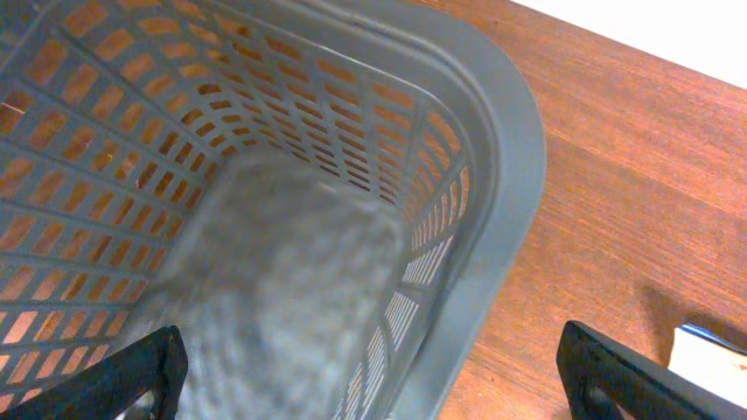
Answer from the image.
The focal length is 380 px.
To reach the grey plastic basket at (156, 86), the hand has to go left.
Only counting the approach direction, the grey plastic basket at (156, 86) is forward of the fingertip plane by 24 centimetres.
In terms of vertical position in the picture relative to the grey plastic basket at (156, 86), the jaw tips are further down.
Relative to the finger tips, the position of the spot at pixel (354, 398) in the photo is lower.
